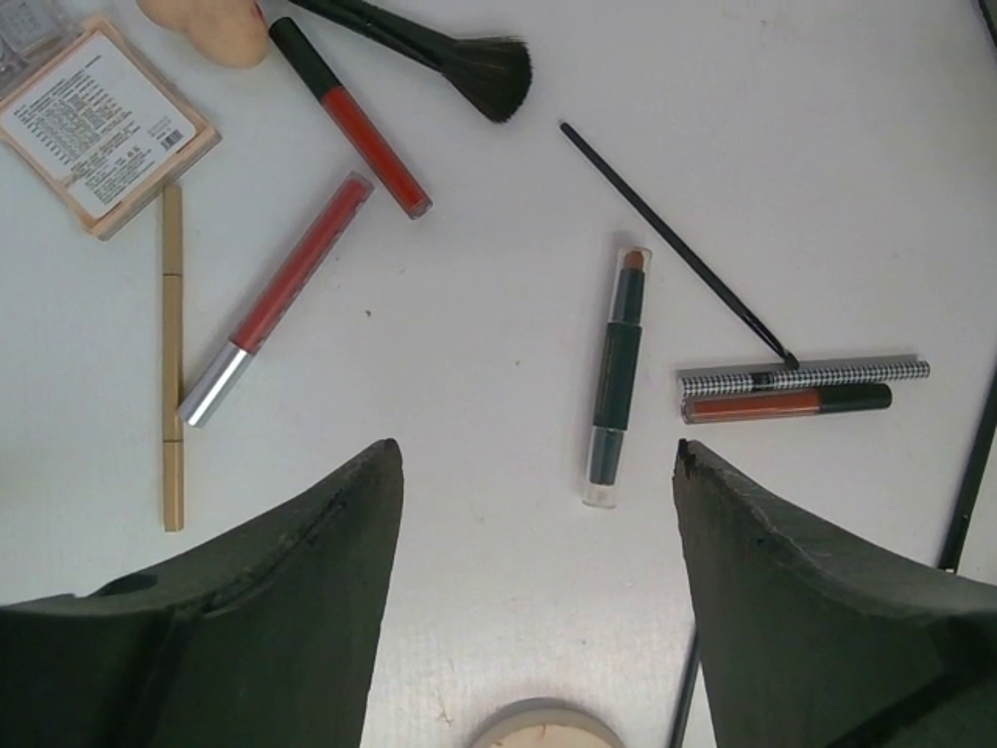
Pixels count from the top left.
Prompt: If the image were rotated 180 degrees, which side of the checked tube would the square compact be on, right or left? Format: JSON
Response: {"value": "right"}

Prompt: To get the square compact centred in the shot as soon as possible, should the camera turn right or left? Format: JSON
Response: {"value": "left"}

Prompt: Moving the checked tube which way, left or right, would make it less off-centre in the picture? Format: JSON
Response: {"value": "left"}

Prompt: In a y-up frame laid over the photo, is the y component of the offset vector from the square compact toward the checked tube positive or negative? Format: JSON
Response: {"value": "negative"}

